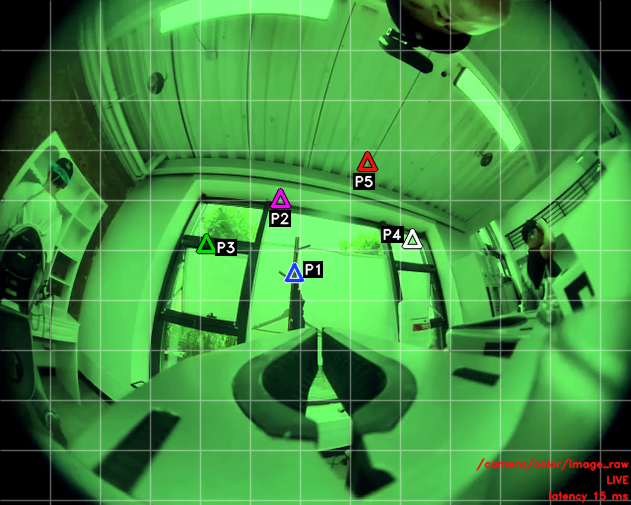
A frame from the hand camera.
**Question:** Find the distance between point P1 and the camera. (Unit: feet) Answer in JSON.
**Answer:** {"result_ft": 3.0}

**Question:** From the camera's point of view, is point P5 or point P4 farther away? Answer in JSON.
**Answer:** {"result": "point P4"}

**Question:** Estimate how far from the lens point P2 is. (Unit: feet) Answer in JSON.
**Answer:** {"result_ft": 5.9}

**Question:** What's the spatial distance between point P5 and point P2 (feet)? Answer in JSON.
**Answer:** {"result_ft": 3.8}

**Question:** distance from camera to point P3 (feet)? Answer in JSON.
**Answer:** {"result_ft": 4.6}

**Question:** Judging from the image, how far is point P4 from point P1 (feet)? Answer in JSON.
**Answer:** {"result_ft": 7.7}

